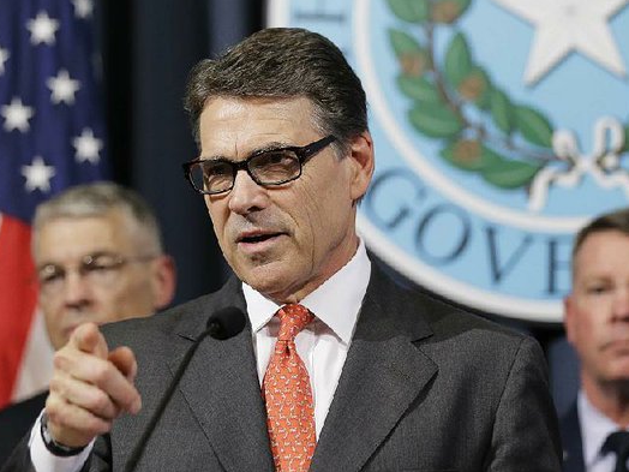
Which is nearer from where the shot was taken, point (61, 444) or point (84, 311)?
point (61, 444)

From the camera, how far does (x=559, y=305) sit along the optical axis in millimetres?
4062

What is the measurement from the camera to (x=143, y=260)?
4.09 meters

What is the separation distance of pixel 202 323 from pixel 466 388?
438mm

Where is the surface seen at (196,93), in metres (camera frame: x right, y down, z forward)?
(-0.19, -0.23, 2.44)

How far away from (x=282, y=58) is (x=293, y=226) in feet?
0.88

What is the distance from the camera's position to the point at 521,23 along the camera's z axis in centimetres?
425

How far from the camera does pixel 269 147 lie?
235 centimetres

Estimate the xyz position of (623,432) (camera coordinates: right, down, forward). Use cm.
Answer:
(77, 49, 375)

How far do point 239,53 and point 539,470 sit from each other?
808 mm

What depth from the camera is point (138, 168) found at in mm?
4382

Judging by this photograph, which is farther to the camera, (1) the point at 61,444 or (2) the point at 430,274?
(2) the point at 430,274

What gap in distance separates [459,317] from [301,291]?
0.87ft

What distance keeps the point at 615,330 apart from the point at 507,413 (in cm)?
148

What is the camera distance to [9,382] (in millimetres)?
4223

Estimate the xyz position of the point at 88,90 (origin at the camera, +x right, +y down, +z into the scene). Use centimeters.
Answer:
(-64, -41, 429)

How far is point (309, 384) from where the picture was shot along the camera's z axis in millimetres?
2367

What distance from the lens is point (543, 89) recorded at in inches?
166

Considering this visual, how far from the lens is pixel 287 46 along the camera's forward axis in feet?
7.90

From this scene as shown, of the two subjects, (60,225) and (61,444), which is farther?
(60,225)

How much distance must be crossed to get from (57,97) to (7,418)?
37.1 inches
